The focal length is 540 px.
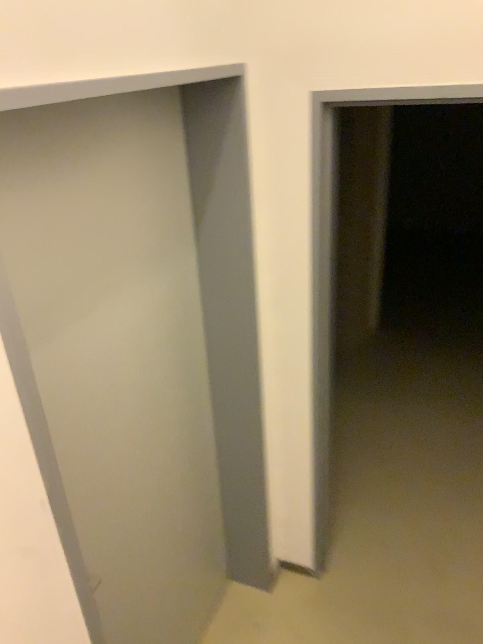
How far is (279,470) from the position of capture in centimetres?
225

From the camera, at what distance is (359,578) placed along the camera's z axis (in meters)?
2.42

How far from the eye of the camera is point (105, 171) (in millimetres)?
1290

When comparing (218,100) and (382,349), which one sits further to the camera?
(382,349)

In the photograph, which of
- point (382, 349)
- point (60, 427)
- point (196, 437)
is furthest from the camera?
point (382, 349)

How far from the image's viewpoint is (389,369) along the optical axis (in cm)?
396

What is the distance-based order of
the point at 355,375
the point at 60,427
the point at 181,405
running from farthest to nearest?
the point at 355,375, the point at 181,405, the point at 60,427

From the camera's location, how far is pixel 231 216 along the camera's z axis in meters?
1.69

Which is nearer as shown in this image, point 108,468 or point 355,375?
point 108,468

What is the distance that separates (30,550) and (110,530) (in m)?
0.65

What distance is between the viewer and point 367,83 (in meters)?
1.49

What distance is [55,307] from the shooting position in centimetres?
118

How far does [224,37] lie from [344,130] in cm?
224

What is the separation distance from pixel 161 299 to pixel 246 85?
678mm

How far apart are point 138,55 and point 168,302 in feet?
2.42

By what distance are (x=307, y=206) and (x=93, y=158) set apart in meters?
0.73

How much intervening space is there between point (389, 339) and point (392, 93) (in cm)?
308

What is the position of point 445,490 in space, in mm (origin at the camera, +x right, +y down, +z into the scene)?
(1093, 937, 2875)

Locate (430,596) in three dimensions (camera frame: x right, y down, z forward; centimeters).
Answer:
(82, 121, 232)

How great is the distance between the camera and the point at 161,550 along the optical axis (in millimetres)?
1794

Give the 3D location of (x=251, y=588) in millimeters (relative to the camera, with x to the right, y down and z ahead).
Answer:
(48, 1187, 2336)

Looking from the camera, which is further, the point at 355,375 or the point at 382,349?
the point at 382,349

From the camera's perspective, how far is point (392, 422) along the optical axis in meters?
3.43
